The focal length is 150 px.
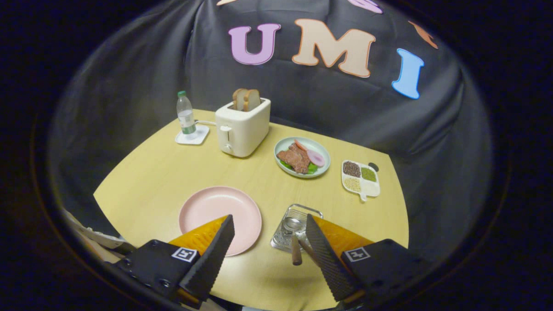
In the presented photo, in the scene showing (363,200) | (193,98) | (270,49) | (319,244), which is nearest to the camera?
(319,244)

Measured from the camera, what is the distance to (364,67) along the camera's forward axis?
1.451 feet

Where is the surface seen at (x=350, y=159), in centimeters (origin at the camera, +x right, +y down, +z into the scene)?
(30.0, 1.8, 55.8)

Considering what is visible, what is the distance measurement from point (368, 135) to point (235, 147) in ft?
2.034

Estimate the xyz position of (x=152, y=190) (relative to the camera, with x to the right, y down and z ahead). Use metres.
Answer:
(-0.401, 0.126, 0.351)

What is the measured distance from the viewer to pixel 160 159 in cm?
45.8

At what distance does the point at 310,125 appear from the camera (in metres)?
0.758

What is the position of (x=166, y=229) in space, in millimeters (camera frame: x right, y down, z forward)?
(-292, 223, 268)

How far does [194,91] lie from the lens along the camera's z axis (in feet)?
2.682

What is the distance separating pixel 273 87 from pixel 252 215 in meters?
0.650

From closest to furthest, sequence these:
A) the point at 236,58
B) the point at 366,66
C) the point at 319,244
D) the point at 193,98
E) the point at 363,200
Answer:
the point at 319,244 < the point at 363,200 < the point at 366,66 < the point at 236,58 < the point at 193,98

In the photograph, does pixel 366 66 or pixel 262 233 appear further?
pixel 366 66

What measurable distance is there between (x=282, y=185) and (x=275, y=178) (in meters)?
0.032

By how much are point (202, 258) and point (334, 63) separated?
2.410ft

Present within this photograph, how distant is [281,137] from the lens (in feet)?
2.076

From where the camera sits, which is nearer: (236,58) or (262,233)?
(262,233)

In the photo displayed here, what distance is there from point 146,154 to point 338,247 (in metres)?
0.723

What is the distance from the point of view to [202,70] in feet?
2.239

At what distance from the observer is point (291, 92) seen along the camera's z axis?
2.184 ft

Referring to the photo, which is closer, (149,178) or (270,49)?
(149,178)

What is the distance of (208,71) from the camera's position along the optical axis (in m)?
0.687

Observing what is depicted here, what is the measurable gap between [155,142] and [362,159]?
93.7cm

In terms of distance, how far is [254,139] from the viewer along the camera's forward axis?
505 mm
